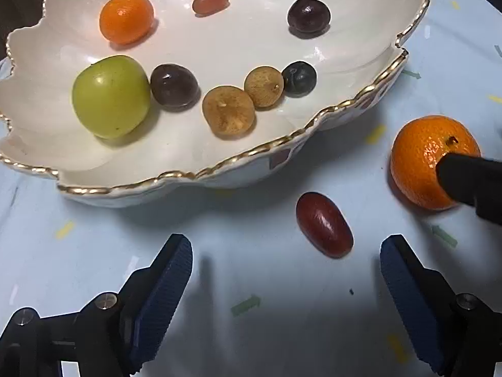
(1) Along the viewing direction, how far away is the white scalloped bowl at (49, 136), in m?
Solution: 0.145 m
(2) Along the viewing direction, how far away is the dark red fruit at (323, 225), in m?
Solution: 0.136 m
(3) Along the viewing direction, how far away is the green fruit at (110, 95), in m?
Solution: 0.146 m
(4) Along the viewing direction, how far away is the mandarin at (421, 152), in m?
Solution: 0.130 m
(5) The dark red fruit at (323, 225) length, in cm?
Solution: 3.4 cm
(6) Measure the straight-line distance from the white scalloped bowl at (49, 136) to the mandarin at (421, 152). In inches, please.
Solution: 7.8 in
